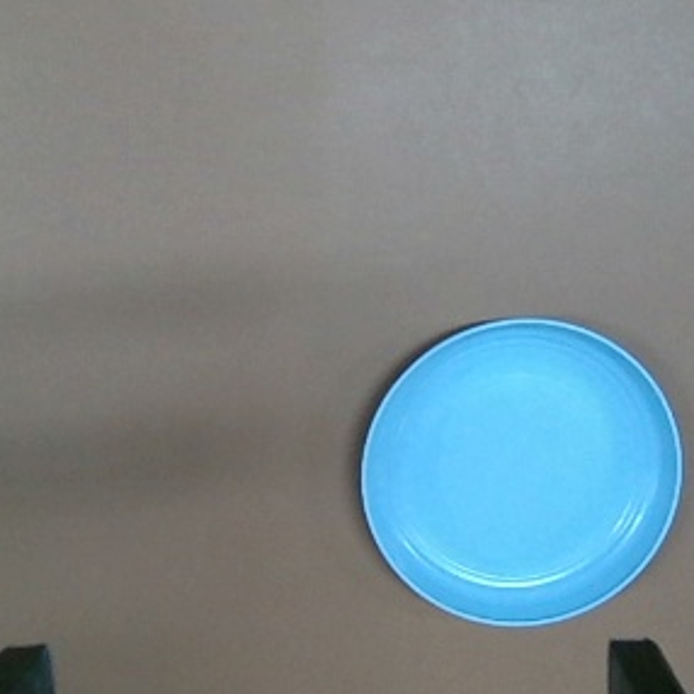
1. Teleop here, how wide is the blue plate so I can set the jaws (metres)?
Roughly 0.195 m.
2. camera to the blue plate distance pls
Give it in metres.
Roughly 0.593 m.
